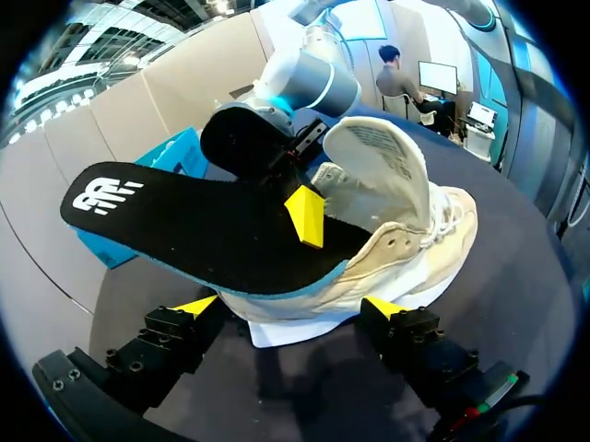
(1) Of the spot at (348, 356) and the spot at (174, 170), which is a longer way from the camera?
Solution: The spot at (174, 170) is further away.
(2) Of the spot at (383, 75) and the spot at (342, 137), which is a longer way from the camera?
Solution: The spot at (383, 75) is further away.
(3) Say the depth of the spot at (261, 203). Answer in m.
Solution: Approximately 0.119 m.
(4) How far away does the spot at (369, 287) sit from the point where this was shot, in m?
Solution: 0.115 m or so.
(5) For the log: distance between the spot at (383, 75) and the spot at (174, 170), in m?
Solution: roughly 2.050 m
